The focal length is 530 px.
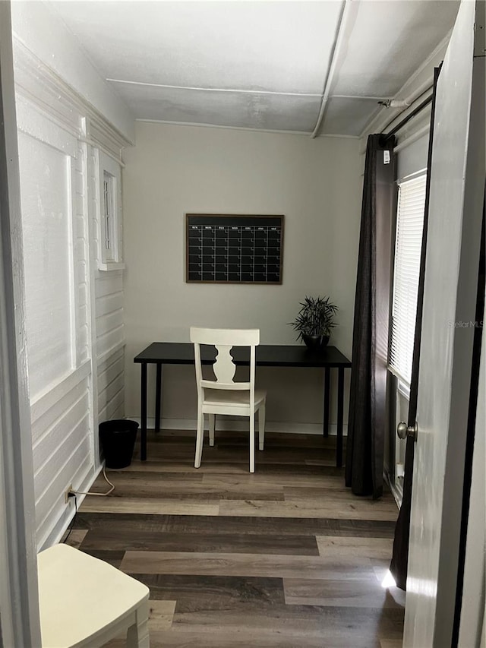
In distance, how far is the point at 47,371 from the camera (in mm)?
2549

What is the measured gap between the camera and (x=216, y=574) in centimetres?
242

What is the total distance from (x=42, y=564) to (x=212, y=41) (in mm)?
2297

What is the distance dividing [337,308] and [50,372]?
2.46m

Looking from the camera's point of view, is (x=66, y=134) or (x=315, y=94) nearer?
(x=66, y=134)

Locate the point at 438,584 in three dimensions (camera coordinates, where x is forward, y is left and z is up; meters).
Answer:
(1.09, -0.40, -0.54)

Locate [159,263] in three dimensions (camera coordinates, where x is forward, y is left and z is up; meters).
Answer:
(4.28, 0.68, 0.49)

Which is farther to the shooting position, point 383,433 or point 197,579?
point 383,433

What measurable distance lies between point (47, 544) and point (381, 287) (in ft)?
7.41

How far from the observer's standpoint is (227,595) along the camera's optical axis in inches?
89.9

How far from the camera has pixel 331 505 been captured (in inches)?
123

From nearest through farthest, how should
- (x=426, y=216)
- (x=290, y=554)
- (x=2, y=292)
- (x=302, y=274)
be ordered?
1. (x=2, y=292)
2. (x=426, y=216)
3. (x=290, y=554)
4. (x=302, y=274)

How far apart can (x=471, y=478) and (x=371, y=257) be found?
7.38 ft

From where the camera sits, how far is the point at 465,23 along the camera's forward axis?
1.10 meters

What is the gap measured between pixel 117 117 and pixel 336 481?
9.29 ft

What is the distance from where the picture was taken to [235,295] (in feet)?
14.1

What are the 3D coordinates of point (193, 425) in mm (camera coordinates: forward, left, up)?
(4441, 418, -849)

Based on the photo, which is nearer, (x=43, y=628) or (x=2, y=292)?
(x=2, y=292)

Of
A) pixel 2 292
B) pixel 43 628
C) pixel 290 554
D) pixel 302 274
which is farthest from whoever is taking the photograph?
pixel 302 274

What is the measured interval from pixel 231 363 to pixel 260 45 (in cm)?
187

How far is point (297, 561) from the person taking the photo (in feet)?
8.33

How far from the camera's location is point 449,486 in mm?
1068

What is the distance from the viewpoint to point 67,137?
2742 mm
